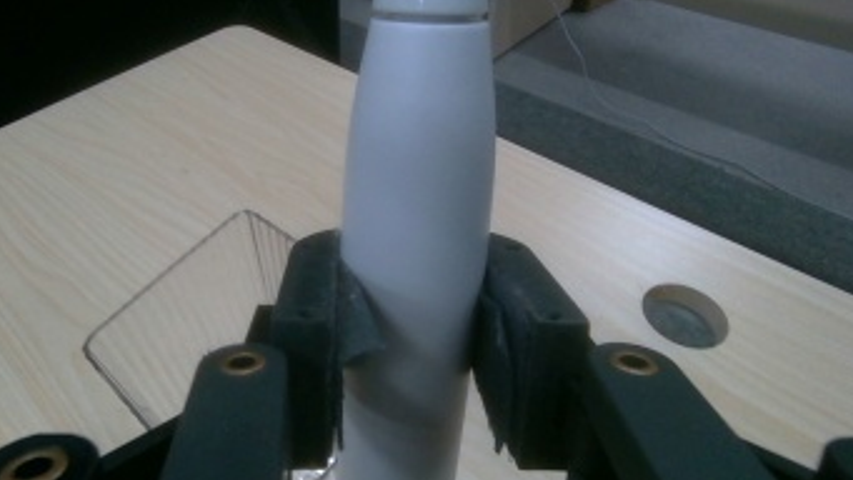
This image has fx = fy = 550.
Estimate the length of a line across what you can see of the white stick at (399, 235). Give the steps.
True size ≈ 2.3 cm
Edges: (344, 231), (486, 243)
Size in pixels = √((486 − 344)² + (243 − 231)²) = 143 px
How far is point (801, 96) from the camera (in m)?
1.557
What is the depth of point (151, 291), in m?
0.227
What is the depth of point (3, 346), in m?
0.336
